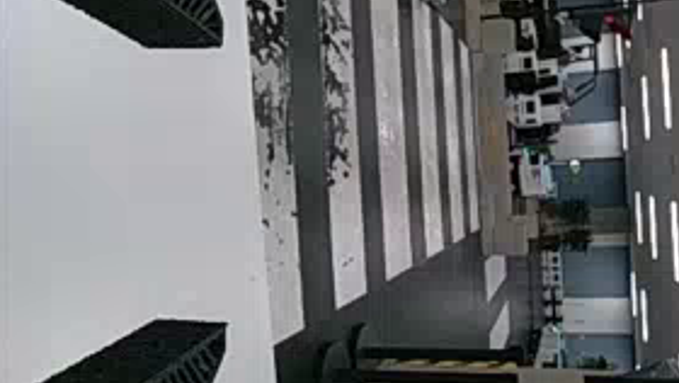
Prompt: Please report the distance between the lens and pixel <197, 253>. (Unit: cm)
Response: About 64.1 cm.

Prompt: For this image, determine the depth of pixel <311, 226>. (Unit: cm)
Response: Somewhere near 248.7 cm.

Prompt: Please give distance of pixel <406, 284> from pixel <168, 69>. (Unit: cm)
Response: I get 320.8 cm.

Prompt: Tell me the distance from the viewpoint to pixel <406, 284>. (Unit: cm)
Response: Somewhere near 365.7 cm.

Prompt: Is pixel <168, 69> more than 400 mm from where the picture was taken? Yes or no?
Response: Yes

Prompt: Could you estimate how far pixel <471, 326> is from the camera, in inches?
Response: Pixel <471, 326> sits about 218.4 in away.

